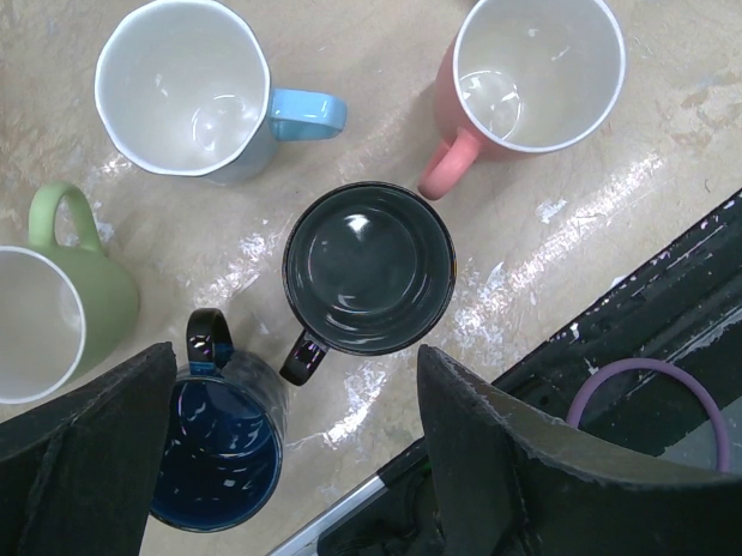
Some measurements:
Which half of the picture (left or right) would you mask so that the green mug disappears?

left

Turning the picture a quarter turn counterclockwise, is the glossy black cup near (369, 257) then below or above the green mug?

above

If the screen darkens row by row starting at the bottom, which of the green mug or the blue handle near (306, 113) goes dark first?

the green mug

